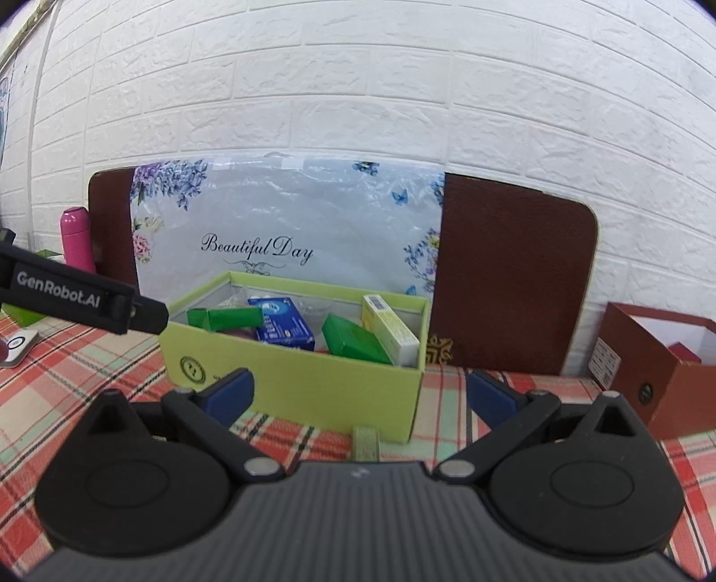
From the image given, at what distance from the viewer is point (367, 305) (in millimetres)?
389

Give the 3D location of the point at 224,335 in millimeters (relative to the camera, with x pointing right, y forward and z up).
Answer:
(-123, 288, -43)

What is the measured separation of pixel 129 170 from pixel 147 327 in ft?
1.527

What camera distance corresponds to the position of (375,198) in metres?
0.387

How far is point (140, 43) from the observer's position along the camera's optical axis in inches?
15.08

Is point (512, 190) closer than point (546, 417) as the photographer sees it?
No

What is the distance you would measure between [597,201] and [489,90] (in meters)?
0.205

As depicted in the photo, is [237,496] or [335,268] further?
[335,268]

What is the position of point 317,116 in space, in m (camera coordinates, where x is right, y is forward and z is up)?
(-0.054, 0.391, 0.225)

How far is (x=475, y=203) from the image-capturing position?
36.8 centimetres

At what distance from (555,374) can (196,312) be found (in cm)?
46.7

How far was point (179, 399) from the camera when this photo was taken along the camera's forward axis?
0.079 m

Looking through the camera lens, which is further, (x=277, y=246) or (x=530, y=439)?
(x=277, y=246)

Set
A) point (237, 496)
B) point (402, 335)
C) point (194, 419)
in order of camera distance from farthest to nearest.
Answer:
point (402, 335) > point (194, 419) > point (237, 496)

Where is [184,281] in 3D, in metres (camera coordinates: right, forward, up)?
(-0.275, 0.476, 0.012)

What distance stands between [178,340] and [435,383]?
0.968 ft

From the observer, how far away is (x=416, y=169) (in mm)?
375

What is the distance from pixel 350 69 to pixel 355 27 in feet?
0.217

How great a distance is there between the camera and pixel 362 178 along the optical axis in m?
0.383

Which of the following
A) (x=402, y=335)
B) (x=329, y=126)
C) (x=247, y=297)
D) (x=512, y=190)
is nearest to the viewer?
(x=402, y=335)

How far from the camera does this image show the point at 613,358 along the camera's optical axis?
338 mm

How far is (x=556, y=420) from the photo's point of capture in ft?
0.248

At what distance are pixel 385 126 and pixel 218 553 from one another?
0.426 m
